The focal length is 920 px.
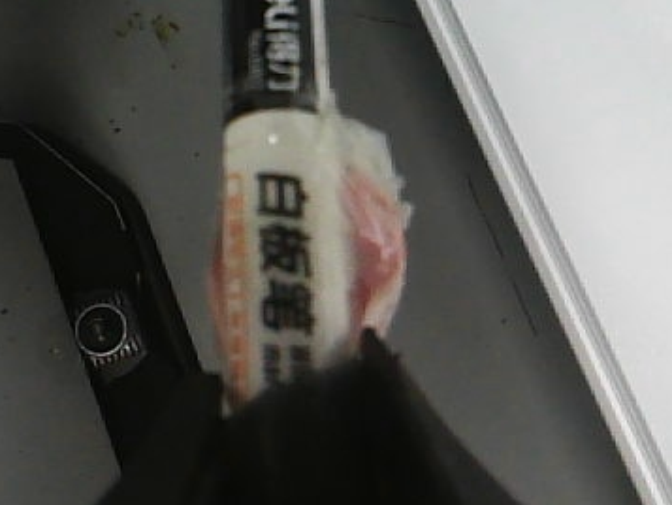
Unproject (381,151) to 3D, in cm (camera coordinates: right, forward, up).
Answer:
(0.7, 13.3, 1.5)

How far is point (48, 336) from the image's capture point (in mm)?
807

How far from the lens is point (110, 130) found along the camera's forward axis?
0.94 meters

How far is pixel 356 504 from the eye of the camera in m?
0.09

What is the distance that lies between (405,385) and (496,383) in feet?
2.81

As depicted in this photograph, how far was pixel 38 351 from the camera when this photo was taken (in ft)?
2.54

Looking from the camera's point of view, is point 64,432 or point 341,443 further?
point 64,432

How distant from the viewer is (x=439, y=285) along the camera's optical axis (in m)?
0.94

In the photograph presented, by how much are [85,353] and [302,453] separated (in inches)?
31.06

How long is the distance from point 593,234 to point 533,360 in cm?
56.0

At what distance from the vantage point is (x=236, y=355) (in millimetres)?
107

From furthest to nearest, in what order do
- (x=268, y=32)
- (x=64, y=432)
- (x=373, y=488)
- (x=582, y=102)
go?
(x=64, y=432)
(x=582, y=102)
(x=268, y=32)
(x=373, y=488)

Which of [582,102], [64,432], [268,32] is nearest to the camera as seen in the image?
[268,32]

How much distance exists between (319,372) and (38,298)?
767mm

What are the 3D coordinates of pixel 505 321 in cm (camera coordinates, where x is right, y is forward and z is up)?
(17.0, 94.1, -6.8)

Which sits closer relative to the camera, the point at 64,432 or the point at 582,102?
the point at 582,102

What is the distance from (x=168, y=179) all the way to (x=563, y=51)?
611 mm

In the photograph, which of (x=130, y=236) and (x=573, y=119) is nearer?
(x=573, y=119)

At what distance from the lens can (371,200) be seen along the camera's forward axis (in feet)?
0.41

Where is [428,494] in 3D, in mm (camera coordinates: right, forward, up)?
(8, 84, -21)

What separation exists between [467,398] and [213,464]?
86.8 cm

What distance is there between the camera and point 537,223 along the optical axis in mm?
410

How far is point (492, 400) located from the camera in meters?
0.94
